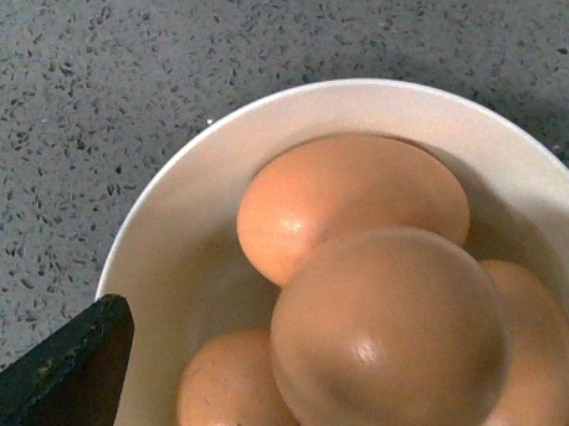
<question>Which is at a greater distance from the camera, pixel column 258, row 147 or pixel column 362, row 422?</question>
<answer>pixel column 258, row 147</answer>
<question>Distance from pixel column 362, row 422 to pixel column 47, row 378? In centimetres, please.</question>
<answer>about 4.8 cm</answer>
<question>Is pixel column 480, row 288 further back in the scene than pixel column 96, row 6?</question>
<answer>no</answer>
